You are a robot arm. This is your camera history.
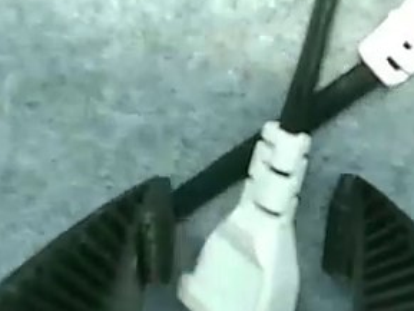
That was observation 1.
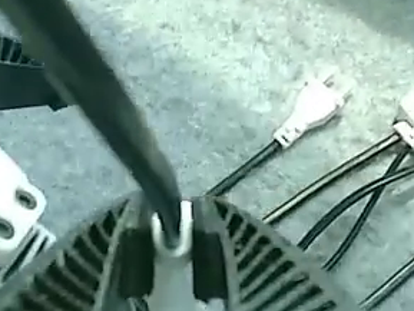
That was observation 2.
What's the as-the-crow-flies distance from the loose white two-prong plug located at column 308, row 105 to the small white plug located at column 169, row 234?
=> 8.6 in.
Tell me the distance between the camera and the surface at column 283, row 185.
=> 12.6 in.
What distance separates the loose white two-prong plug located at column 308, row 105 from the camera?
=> 12.9 in.
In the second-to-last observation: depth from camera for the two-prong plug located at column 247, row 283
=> 4.5 in.
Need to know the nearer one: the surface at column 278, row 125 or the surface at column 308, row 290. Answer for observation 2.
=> The surface at column 308, row 290.
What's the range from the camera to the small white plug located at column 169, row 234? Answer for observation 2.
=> 4.7 in.
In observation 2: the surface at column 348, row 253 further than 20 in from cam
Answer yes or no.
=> No.
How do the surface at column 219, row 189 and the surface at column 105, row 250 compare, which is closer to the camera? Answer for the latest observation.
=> The surface at column 105, row 250.
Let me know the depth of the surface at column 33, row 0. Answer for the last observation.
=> 2.5 in.
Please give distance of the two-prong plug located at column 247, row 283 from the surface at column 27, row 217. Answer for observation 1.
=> 1.8 in.
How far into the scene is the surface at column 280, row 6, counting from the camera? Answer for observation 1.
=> 4.3 in.
